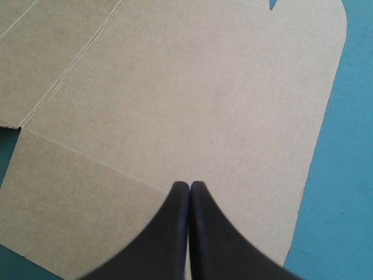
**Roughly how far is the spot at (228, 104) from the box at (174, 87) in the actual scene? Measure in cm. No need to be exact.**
As the crow flies, the spot at (228, 104) to the box at (174, 87) is 6 cm.

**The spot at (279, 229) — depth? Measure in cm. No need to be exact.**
The camera sees the spot at (279, 229) at a depth of 26 cm.

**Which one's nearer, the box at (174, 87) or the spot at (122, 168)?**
Of the box at (174, 87) and the spot at (122, 168), nearest the camera position is the spot at (122, 168).

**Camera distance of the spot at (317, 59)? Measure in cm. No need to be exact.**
The spot at (317, 59) sits 35 cm from the camera.

